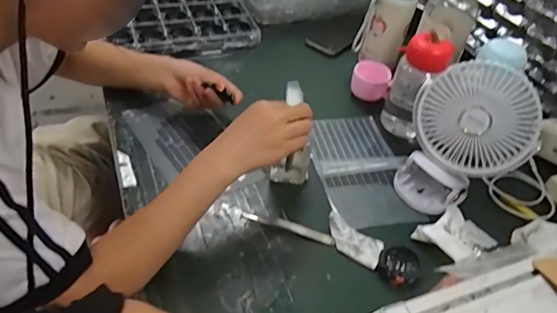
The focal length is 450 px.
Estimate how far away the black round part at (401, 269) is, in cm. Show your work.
Edge pixels: (377, 267), (420, 267)
Real span ≈ 5.4 cm
Span in pixels = 420 - 377 = 43 px
Depth = focal length × real span / span in pixels = 450 × 5.4 / 43 = 56.5 cm
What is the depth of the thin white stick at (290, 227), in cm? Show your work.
Edge pixels: (243, 212), (333, 241)
Real span ≈ 12.7 cm
Span in pixels = √((333 - 243)² + (241 - 212)²) = 95 px
Depth = focal length × real span / span in pixels = 450 × 12.7 / 95 = 60.2 cm
